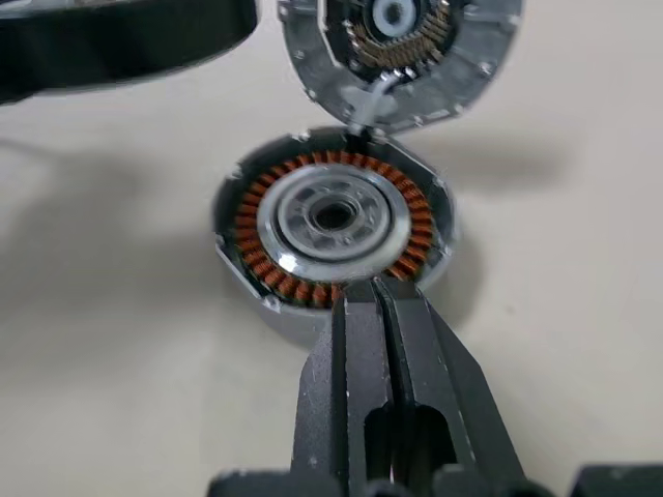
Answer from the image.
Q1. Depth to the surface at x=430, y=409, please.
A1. 6.1 cm, roughly.

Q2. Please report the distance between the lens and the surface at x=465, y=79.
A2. Somewhere near 15.7 cm.

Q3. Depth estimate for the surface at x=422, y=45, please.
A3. 15.8 cm or so.

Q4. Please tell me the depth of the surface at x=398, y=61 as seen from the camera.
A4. It's roughly 16.3 cm from the lens.

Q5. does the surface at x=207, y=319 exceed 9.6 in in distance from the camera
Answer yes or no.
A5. no

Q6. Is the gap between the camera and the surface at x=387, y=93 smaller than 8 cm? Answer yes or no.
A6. no

